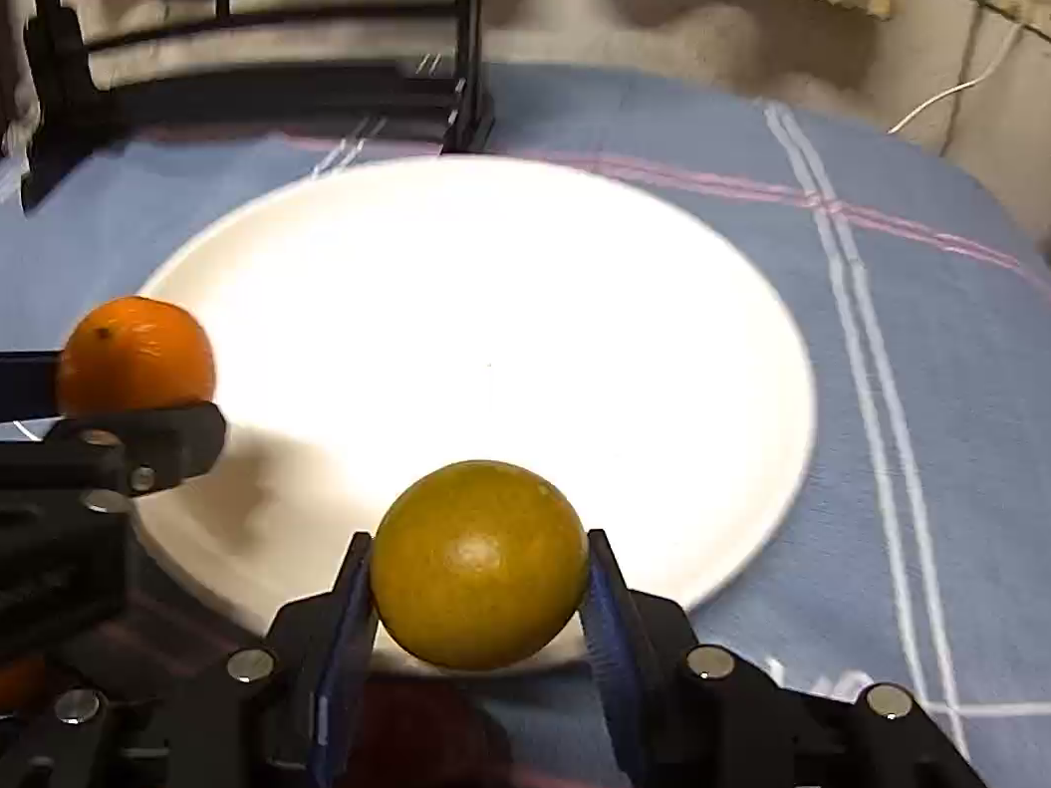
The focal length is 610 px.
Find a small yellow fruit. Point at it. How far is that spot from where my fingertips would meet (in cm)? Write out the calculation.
Where the fingertips would meet: pixel (488, 562), depth ≈ 12.9 cm
Small yellow fruit: pixel (477, 559), depth ≈ 9.6 cm
Ahead = object depth − fingertip depth = 9.6 − 12.9 = -3.3 cm
Right of the fingertips ≈ -0.2 cm
Down from the fingertips ≈ -1.0 cm
Total distance = √(ahead² + right² + down²) = √((-3.3)² + (-0.2)² + (-1.0)²) = 3.5 cm
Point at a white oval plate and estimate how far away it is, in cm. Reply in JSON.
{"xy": [399, 321], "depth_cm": 25.3}
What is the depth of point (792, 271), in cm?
27.4
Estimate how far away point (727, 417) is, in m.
0.205
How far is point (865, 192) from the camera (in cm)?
33.2
